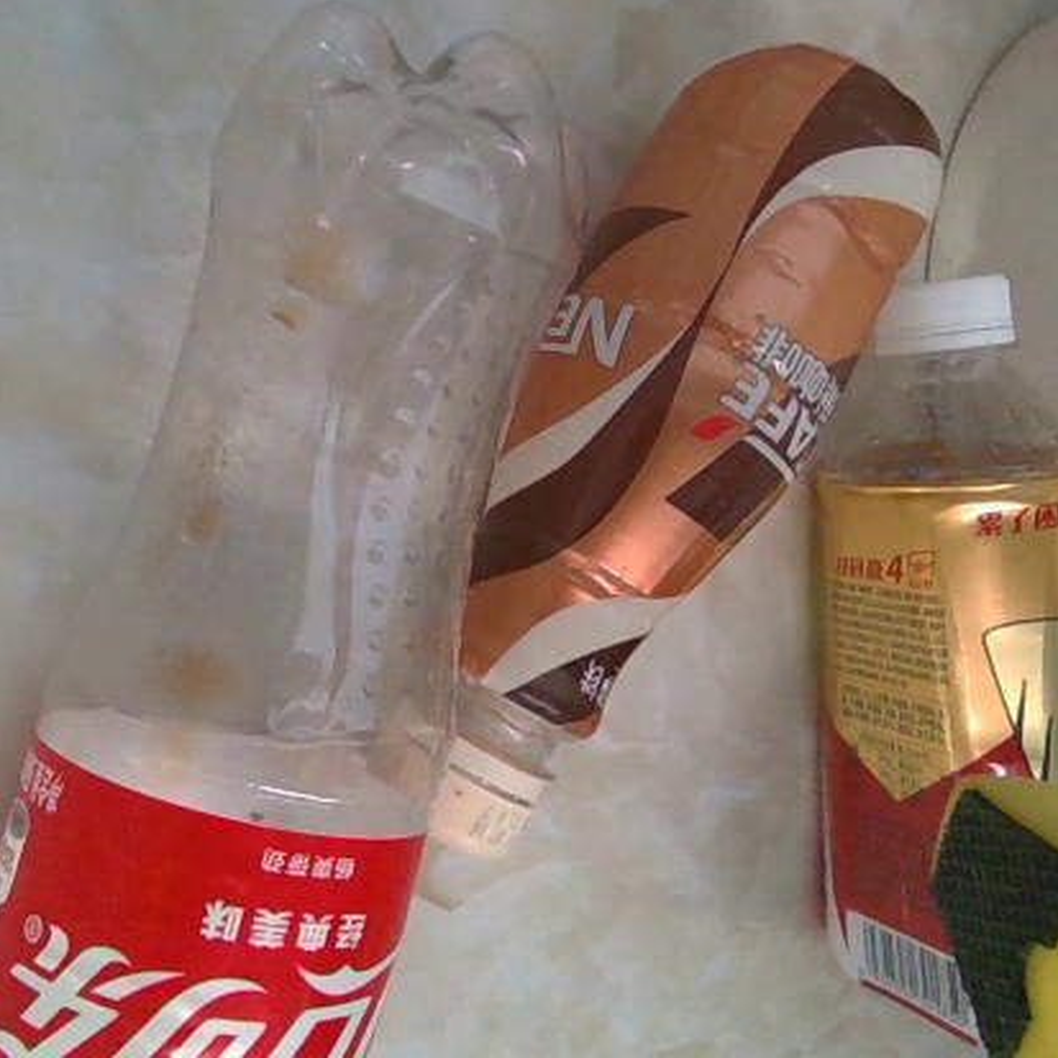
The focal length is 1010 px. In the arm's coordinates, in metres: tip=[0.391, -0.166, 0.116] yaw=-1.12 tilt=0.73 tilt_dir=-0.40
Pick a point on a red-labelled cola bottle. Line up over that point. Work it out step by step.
Red-labelled cola bottle: pixel (206, 931)
Going straight down, the gripper lands at: (250, 716)
Error right in the image ≈ -0.006 m
Error up in the image ≈ -0.026 m
Image right, in the arm's axes = (cos(yaw), sin(yaw)) = (cos(-1.12), sin(-1.12)) = (0.436, -0.900)
Image up, in the arm's axes = (-sin(yaw), cos(yaw)) = (0.900, 0.436)
Move = error right · image right + error up · image up = -0.006 · (0.436, -0.900) + (-0.026) · (0.900, 0.436) = (-0.026, -0.006) m
Target = tip + move = (0.391, -0.166) + (-0.026, -0.006) = (0.365, -0.172) m
Length of the move = √((-0.026)² + (-0.006)²) = 0.027 m
Lined up before the move (within 0.02 m)? 0.027 ≥ 0.02, so no
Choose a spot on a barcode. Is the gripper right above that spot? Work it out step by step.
Barcode: pixel (903, 956)
Going straight down, the gripper lands at: (250, 716)
Error right in the image ≈ 0.178 m
Error up in the image ≈ -0.087 m
Image right, in the arm's axes = (cos(yaw), sin(yaw)) = (cos(-1.12), sin(-1.12)) = (0.436, -0.900)
Image up, in the arm's axes = (-sin(yaw), cos(yaw)) = (0.900, 0.436)
Move = error right · image right + error up · image up = 0.178 · (0.436, -0.900) + (-0.087) · (0.900, 0.436) = (-0.001, -0.198) m
Target = tip + move = (0.391, -0.166) + (-0.001, -0.198) = (0.390, -0.364) m
Length of the move = √((-0.001)² + (-0.198)²) = 0.198 m
Lined up (within 0.02 m)? 0.198 ≥ 0.02, so no
